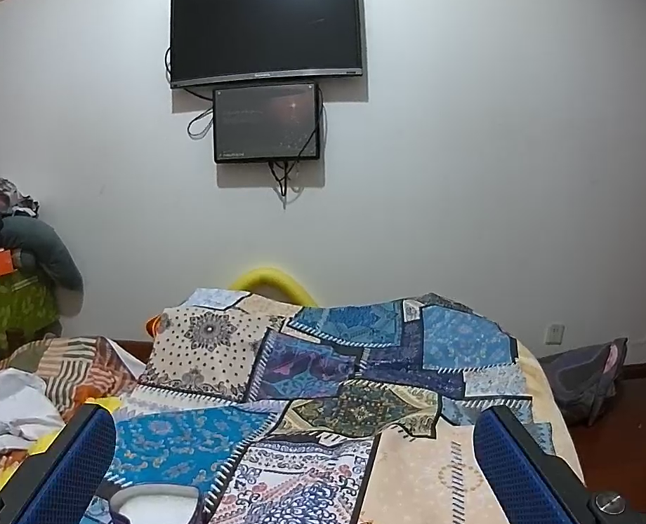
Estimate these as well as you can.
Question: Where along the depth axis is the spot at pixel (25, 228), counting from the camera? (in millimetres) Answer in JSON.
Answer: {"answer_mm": 1453}

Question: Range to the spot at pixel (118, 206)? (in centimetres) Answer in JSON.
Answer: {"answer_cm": 167.8}

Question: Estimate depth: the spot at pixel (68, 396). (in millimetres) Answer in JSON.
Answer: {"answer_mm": 957}

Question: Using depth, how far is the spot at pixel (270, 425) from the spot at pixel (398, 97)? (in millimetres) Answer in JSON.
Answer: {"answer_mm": 1318}

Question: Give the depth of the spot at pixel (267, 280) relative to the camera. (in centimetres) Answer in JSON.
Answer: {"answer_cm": 168.8}

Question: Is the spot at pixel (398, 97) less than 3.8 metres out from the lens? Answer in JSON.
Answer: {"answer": true}

